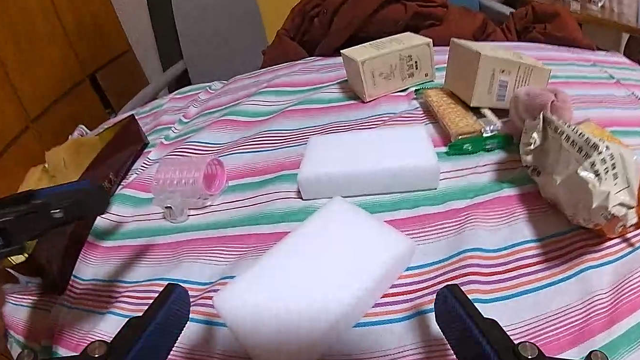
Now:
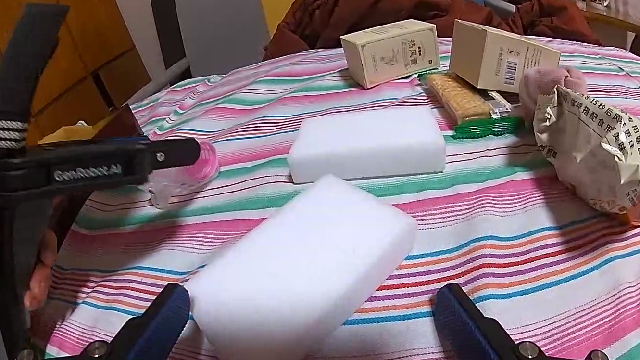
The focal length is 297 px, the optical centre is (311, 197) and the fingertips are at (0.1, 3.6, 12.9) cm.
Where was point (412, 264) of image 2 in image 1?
[410, 275]
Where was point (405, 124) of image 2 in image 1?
[402, 145]
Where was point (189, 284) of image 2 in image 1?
[215, 296]
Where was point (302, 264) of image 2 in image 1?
[317, 278]
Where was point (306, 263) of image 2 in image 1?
[319, 277]
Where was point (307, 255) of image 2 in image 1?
[321, 271]
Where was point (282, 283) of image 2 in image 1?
[300, 294]
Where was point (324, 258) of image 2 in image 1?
[335, 273]
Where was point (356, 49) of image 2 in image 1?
[356, 65]
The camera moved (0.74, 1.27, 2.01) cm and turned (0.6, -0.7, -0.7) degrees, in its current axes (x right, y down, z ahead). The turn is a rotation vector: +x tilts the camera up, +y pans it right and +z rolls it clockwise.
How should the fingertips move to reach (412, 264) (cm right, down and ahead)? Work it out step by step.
Same point in image 1: (410, 275)
Lens distortion: too large to triangulate
Estimated depth ≈ 12.7 cm
Right of the camera ≈ 4.6 cm
Down from the camera ≈ 3.1 cm
From the fingertips = (right, down, depth) − fingertips = (4.6, 3.1, 12.7) − (0.1, 3.6, 12.9) = (4.5, -0.5, -0.2) cm
Would the fingertips close on that exact spot? maybe
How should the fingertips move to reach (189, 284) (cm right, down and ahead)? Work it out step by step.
Same point in image 1: (215, 296)
Lens distortion: too large to triangulate
Estimated depth ≈ 12.0 cm
Right of the camera ≈ -5.5 cm
Down from the camera ≈ 3.9 cm
From the fingertips = (right, down, depth) − fingertips = (-5.5, 3.9, 12.0) − (0.1, 3.6, 12.9) = (-5.6, 0.3, -0.9) cm
Would the fingertips close on that exact spot? no
